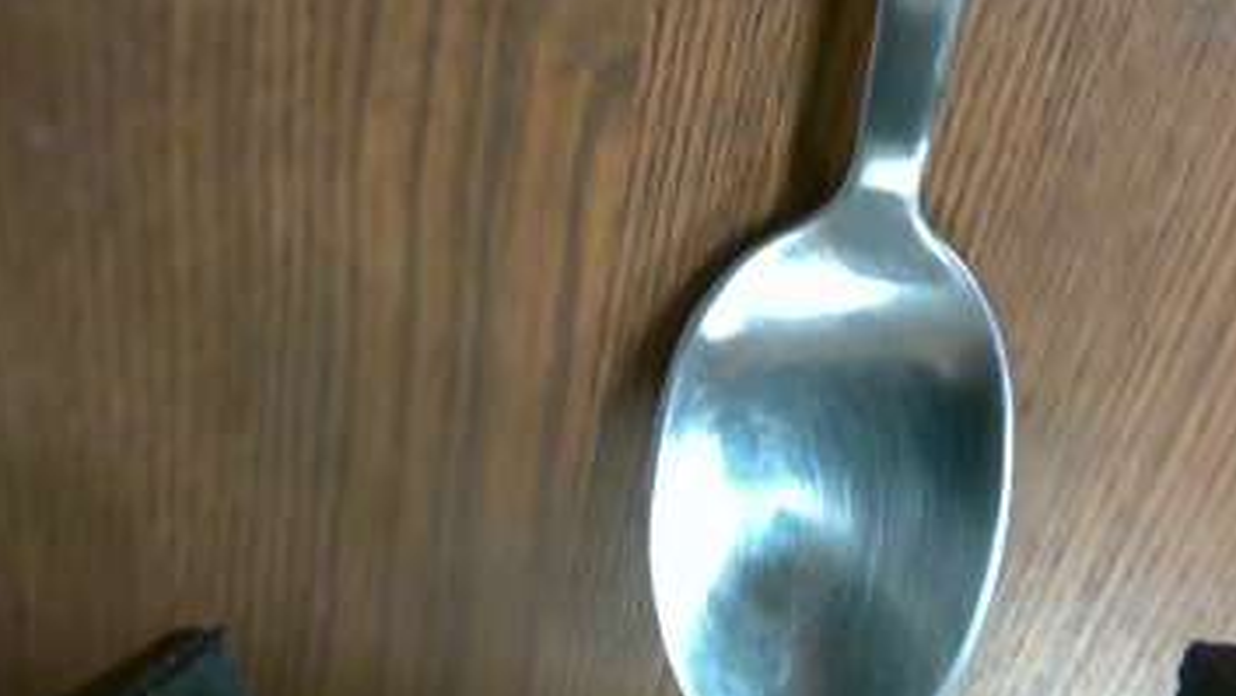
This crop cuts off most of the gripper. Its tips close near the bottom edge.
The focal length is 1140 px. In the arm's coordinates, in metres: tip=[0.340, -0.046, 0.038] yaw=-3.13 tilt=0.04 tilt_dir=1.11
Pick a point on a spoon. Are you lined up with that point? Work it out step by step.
Spoon: at (835, 403)
Spot straight below the gripper: (704, 413)
Gap right in the image ≈ 0.016 m
Gap up in the image ≈ 0.001 m
Image right, in the arm's axes = (cos(yaw), sin(yaw)) = (cos(-3.13), sin(-3.13)) = (-1.000, -0.012)
Image up, in the arm's axes = (-sin(yaw), cos(yaw)) = (0.012, -1.000)
Move = gap right × image right + gap up × image up = 0.016 × (-1.000, -0.012) + 0.001 × (0.012, -1.000) = (-0.016, -0.001) m
Goal = tip + move = (0.340, -0.046) + (-0.016, -0.001) = (0.324, -0.047) m
Length of the move = √((-0.016)² + (-0.001)²) = 0.016 m
Lined up (within 0.02 m)? 0.016 < 0.02, so yes
